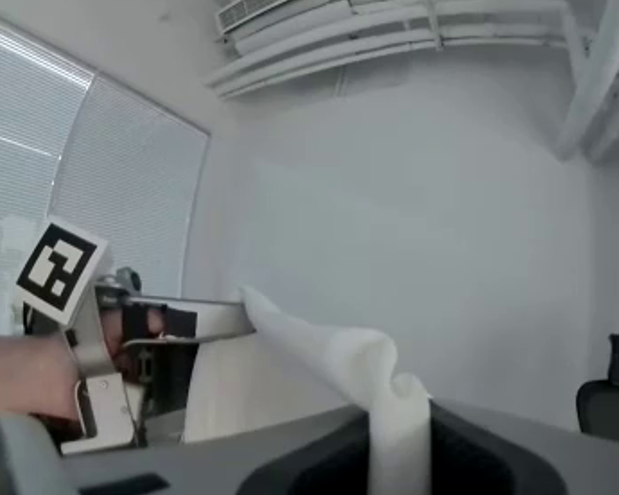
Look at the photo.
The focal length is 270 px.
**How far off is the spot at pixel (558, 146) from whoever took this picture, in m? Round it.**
From the lens, the spot at pixel (558, 146) is about 1.07 metres away.

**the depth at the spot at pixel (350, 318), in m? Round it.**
The camera sees the spot at pixel (350, 318) at a depth of 1.75 metres.

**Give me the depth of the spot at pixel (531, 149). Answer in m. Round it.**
The distance from the camera to the spot at pixel (531, 149) is 1.23 metres.

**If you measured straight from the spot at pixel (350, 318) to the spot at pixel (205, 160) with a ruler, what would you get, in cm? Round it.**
The direct distance between the spot at pixel (350, 318) and the spot at pixel (205, 160) works out to 194 centimetres.

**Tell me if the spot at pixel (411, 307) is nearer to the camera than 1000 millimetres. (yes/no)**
no

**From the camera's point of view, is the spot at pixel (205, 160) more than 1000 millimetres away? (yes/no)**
yes

